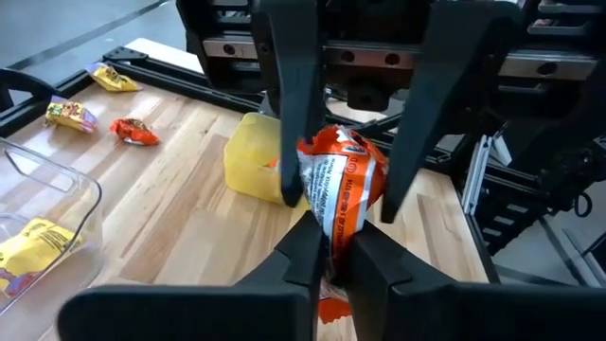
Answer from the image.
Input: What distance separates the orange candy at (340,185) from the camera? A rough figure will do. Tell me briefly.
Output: Close to 3 in.
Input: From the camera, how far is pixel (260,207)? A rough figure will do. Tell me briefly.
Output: It's 18 in away.
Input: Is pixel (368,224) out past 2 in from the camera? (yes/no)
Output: yes
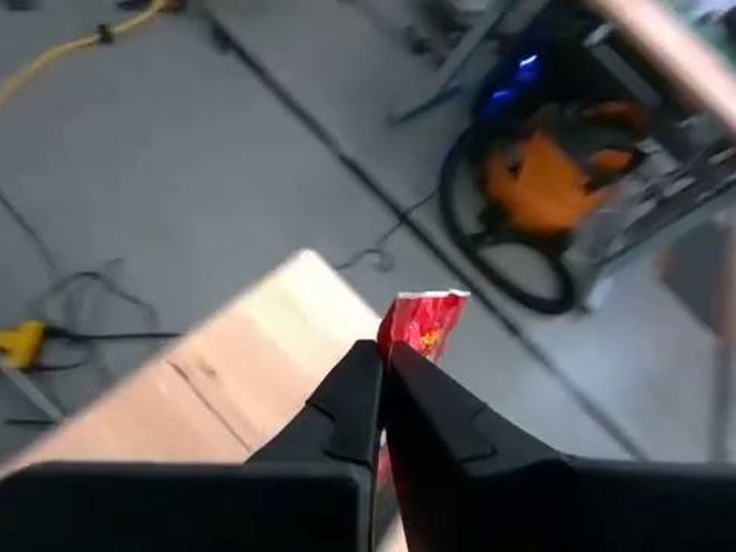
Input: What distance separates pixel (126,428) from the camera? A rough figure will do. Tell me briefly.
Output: Close to 11 in.
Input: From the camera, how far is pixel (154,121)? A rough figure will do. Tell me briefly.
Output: It's 61 in away.
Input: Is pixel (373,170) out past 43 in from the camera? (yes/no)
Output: yes
